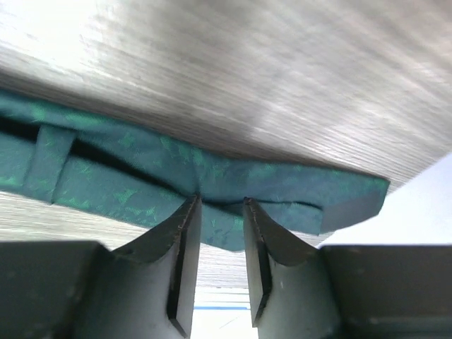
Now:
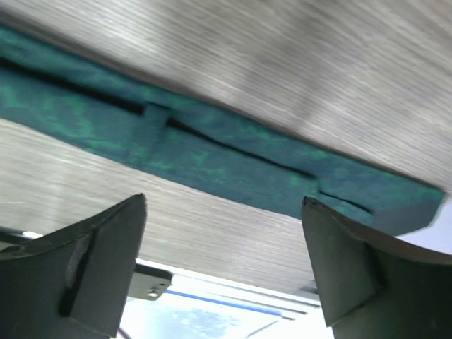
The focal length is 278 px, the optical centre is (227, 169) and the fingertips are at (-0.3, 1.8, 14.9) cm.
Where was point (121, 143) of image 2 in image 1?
[16, 178]
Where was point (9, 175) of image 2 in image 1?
out of view
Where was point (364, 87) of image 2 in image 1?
[310, 84]
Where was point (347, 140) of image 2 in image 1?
[296, 141]
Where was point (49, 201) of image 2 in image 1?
out of view
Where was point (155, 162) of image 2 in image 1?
[64, 199]
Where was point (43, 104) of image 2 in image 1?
out of view
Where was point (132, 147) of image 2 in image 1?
[29, 181]
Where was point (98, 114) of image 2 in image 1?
out of view
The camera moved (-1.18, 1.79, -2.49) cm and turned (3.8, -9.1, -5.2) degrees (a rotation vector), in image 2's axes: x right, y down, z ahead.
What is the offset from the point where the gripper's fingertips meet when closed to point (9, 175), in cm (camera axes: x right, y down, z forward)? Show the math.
In image 1: out of view, so can't triangulate
Depth ≈ 20.7 cm
Right of the camera ≈ -16.5 cm
Down from the camera ≈ 0.5 cm
From the fingertips = (right, down, depth) - fingertips = (-16.5, 0.5, 20.7) - (-0.3, 1.8, 14.9) = (-16.2, -1.3, 5.8) cm
Is that point where the fingertips would close? no
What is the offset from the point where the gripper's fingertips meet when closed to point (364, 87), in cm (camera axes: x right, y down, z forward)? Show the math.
In image 1: (310, 84)
Lens distortion: small
With the camera's turn undone = (310, 84) rotated by (-3.8, 9.1, 5.2) degrees = (366, 109)
Parallax in y = 109 - 87 = 22 px
Pixels from centre = 109 - 169 = -60 px
Depth = (focal length * move down - pixels from centre * move ahead) / parallax = (278 * 1.79 - (-60) * (-2.49)) / 22 = (497.62 - 149.4) / 22 = 348.22 / 22 = 15.8 cm
Right of the camera = (x - centre x) * depth / focal length = (364 - 227) * 15.8 / 278 = 7.8 cm
Down from the camera = (y - centre y) * depth / focal length = (87 - 169) * 15.8 / 278 = -4.7 cm
From the fingertips = (right, down, depth) - fingertips = (7.8, -4.7, 15.8) - (-0.3, 1.8, 14.9) = (8.1, -6.5, 0.9) cm
Is that point where the fingertips would close? no
